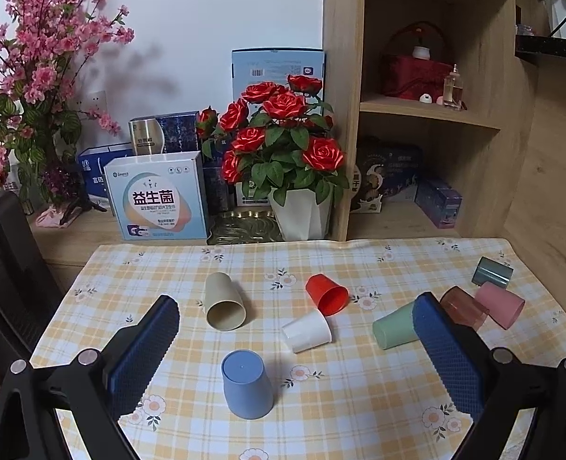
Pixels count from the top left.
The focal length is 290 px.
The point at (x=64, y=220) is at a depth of 853 millimetres.
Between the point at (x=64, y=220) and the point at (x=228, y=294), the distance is 820 millimetres.
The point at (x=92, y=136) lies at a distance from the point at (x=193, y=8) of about 596 millimetres.
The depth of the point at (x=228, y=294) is 488 millimetres.
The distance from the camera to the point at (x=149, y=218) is 756 millimetres.
